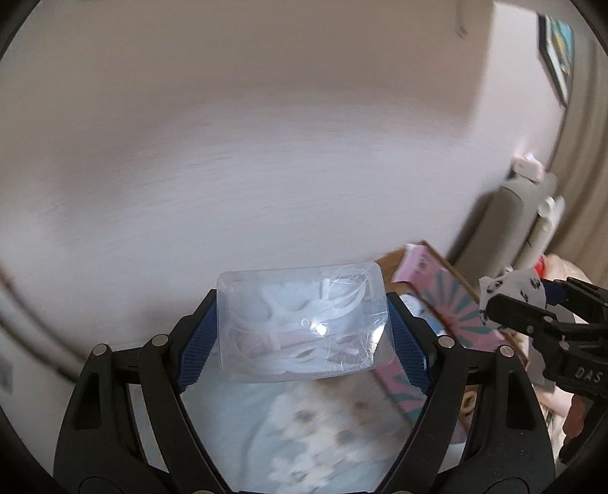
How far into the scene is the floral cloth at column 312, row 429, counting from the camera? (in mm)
About 258 millimetres.
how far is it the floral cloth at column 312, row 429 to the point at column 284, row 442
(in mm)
Roughly 46 millimetres.
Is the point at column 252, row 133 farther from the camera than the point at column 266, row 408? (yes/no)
no
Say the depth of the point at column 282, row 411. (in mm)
The camera is 278 millimetres from the point at column 282, row 411.
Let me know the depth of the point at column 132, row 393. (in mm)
Approximately 247 millimetres.
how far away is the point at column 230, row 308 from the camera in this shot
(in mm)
Somewhere near 115 millimetres.
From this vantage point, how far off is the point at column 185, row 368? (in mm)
Its depth is about 71 millimetres.
